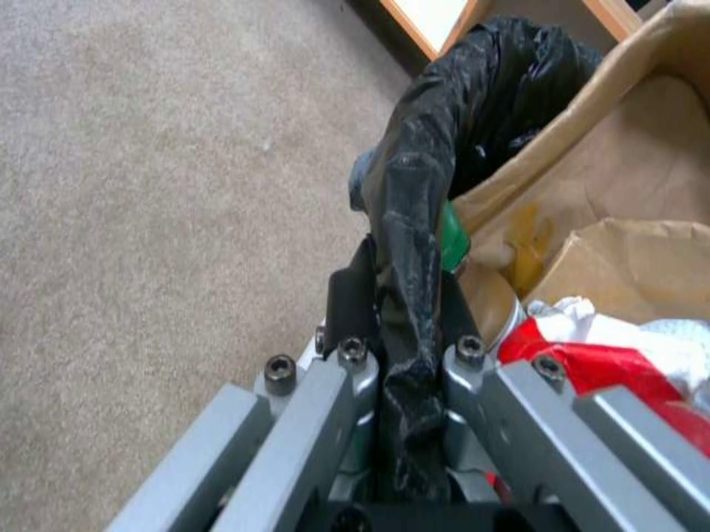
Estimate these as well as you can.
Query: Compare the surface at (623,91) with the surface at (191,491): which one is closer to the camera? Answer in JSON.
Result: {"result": "surface at (191,491)"}
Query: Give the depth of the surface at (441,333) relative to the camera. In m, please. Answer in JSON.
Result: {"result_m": 0.094}
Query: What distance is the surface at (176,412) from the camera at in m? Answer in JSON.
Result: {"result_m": 0.416}
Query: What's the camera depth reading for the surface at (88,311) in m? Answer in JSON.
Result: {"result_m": 0.415}
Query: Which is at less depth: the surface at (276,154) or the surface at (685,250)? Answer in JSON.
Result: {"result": "surface at (685,250)"}
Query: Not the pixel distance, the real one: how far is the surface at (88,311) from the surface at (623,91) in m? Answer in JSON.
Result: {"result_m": 0.504}
